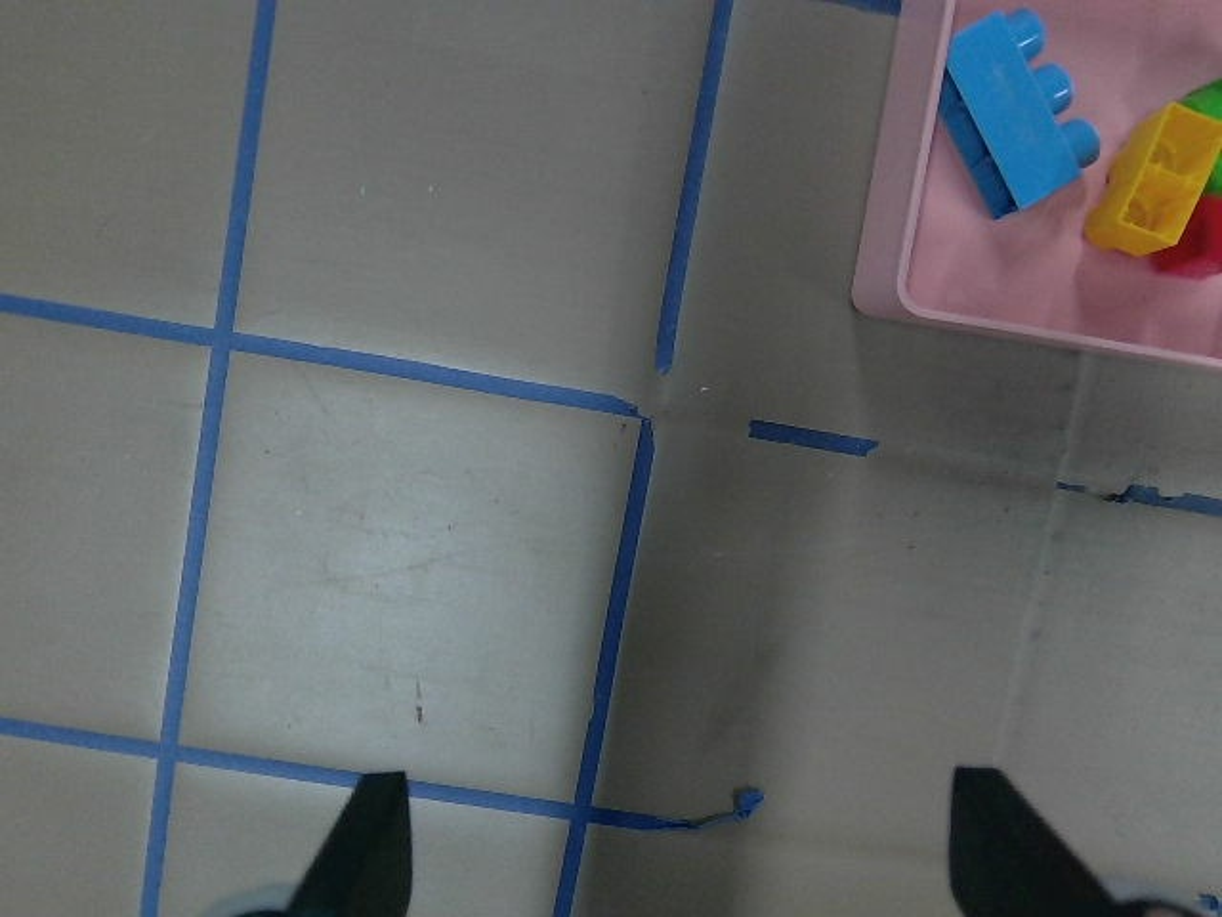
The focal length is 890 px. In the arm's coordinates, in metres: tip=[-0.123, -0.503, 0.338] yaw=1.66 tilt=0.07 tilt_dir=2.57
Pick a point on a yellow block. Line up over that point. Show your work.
Yellow block: pixel (1159, 170)
Spot straight below the gripper: (615, 530)
Error right in the picture ≈ 0.274 m
Error up in the picture ≈ 0.183 m
Picture right, in the arm's axes = (cos(yaw), sin(yaw)) = (cos(1.66), sin(1.66)) = (-0.089, 0.996)
Picture up, in the arm's axes = (-sin(yaw), cos(yaw)) = (-0.996, -0.089)
Move = error right × picture right + error up × picture up = 0.274 × (-0.089, 0.996) + 0.183 × (-0.996, -0.089) = (-0.207, 0.257) m
Target = tip + move = (-0.123, -0.503) + (-0.207, 0.257) = (-0.330, -0.246) m
Distance to move = √((-0.207)² + 0.257²) = 0.330 m
Lined up to begin with (within 0.02 m)? 0.330 ≥ 0.02, so no
